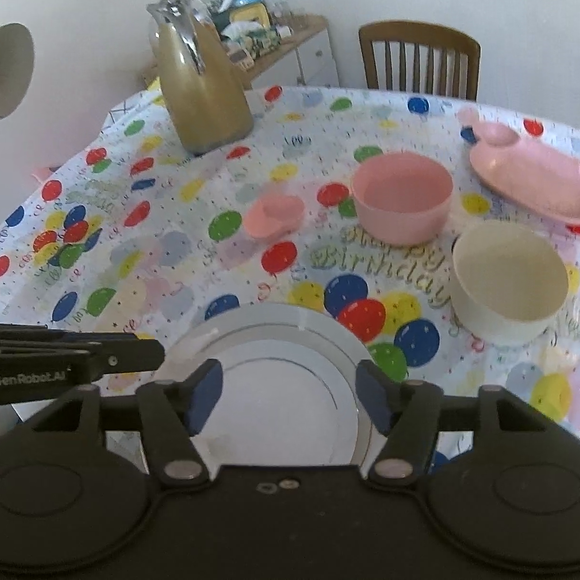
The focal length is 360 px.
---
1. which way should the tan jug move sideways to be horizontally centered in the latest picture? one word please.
Right.
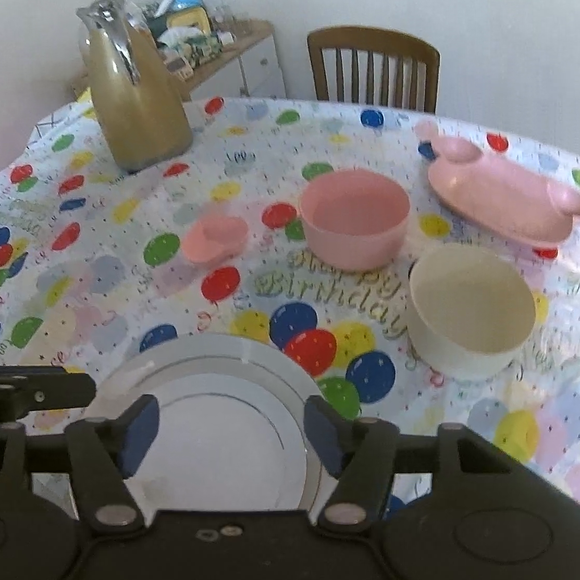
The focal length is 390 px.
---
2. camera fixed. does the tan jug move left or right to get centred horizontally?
Right.
